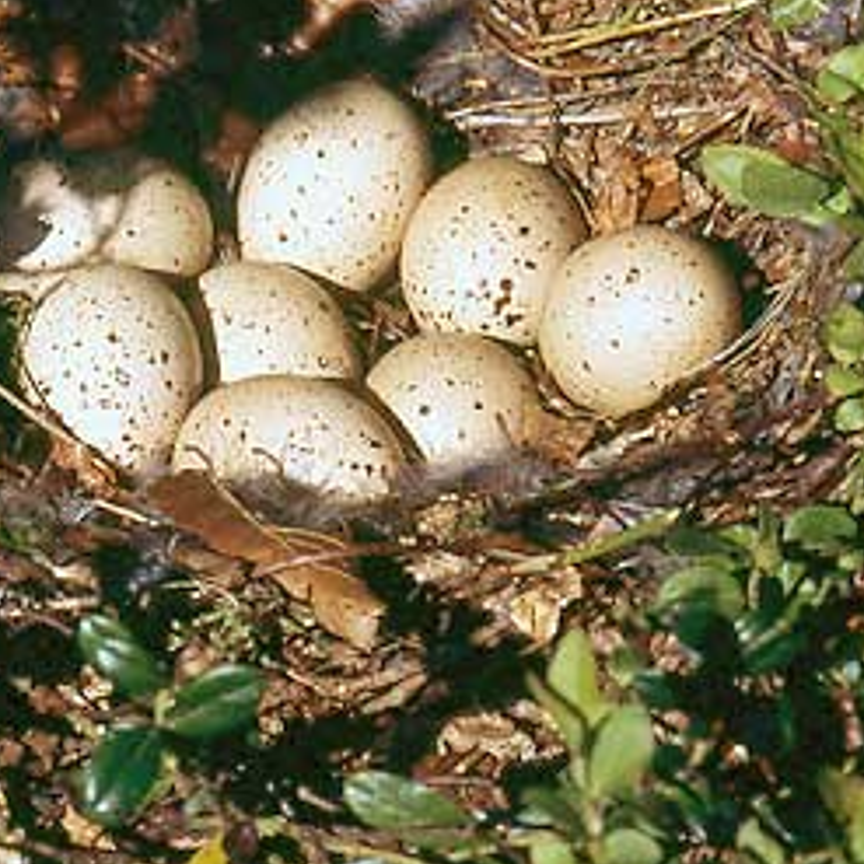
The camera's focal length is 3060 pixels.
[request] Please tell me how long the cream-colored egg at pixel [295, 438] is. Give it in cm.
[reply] Roughly 4.1 centimeters at its longest.
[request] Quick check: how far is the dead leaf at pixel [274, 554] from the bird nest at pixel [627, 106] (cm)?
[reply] My estimate is 12.7 centimeters.
